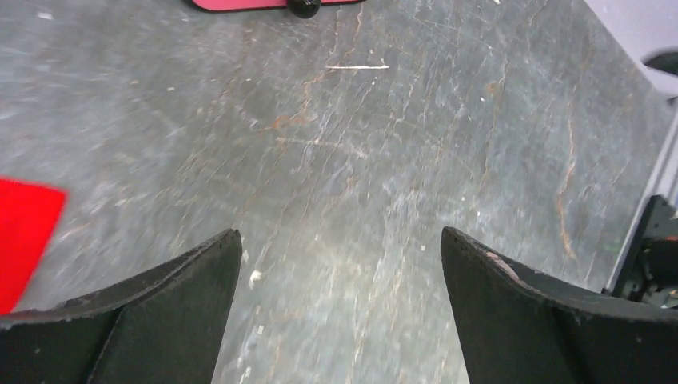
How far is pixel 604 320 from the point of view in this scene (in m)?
0.056

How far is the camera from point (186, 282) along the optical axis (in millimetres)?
96

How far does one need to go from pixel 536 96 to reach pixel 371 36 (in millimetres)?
230

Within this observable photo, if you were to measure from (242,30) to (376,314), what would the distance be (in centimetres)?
27.9

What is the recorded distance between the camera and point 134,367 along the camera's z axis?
7.3 cm

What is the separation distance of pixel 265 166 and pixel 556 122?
36.9 centimetres

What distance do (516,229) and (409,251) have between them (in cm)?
14.0

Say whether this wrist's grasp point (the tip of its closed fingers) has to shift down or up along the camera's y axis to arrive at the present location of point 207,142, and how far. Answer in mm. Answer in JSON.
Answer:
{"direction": "up", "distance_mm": 60}

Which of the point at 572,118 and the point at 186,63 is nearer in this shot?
the point at 186,63

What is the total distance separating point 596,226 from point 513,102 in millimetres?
189

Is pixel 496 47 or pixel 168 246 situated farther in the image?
pixel 496 47

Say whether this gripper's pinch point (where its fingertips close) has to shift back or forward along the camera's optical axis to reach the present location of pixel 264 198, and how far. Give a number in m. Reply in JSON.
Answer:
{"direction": "forward", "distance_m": 0.140}

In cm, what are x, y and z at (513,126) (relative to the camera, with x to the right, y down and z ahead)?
(20.0, -7.9, 40.8)

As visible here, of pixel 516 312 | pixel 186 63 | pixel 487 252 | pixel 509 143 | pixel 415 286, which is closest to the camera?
pixel 516 312

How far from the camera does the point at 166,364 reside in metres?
0.086

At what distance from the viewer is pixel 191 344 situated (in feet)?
0.324

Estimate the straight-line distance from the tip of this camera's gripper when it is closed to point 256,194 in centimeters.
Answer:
15.6

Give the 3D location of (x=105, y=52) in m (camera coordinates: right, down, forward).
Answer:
(-0.184, -0.108, 0.264)

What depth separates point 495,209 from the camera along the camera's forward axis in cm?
37.6

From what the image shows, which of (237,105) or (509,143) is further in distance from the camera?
(509,143)

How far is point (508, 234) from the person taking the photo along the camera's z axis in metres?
0.377

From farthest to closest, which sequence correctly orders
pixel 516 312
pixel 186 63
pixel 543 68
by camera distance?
pixel 543 68 > pixel 186 63 > pixel 516 312

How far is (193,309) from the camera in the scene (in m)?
0.100

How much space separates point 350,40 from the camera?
345 mm

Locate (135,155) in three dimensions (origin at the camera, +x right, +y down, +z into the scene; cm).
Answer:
(-15.8, -2.8, 26.0)

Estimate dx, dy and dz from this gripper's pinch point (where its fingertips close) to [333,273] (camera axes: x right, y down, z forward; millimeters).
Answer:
(-7, 51, 151)

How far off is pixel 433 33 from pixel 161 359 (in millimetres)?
402
